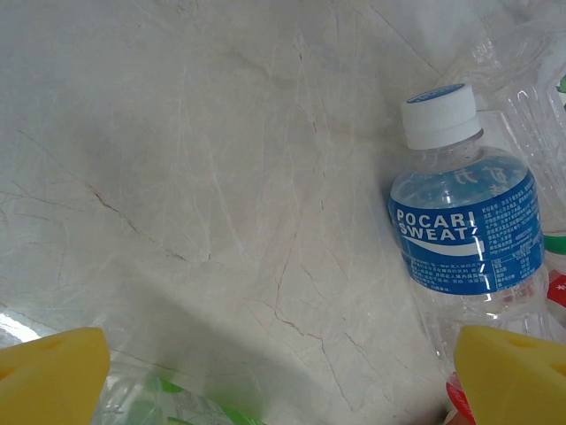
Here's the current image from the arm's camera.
[request] If the green-labelled bottle at column 178, row 408 were pushed sideways toward the image's middle, would it go right or left?
Options: left | right
[reply] right
[request] Pushing the blue-labelled bottle at column 464, row 234 in a straight line until it touches the green-labelled bottle at column 178, row 408: which way does the blue-labelled bottle at column 464, row 234 travel in the camera's view, left or right?
Options: left | right
[reply] left
[request] If the robot collected items in top-down order as shown in the photo, which of the green-labelled bottle at column 178, row 408 or the blue-labelled bottle at column 464, row 234 would be collected earlier?
Options: the blue-labelled bottle | the green-labelled bottle
[reply] the blue-labelled bottle
